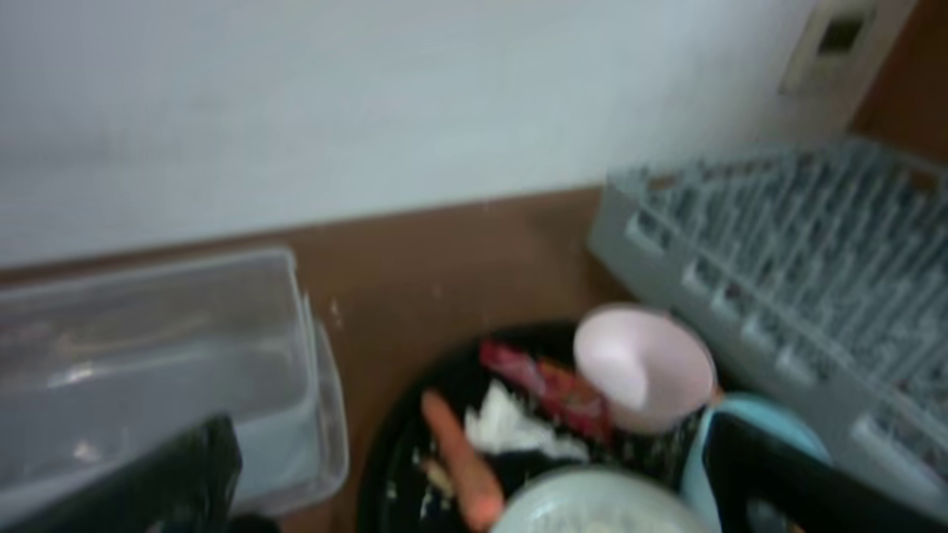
For the gripper to avoid the carrot at pixel [471, 475], is the correct image-space direction down or up?
Answer: up
In the photo, does the round black tray at pixel [393, 487] need to be moved right or left to come in line with the stationary gripper?
Answer: right
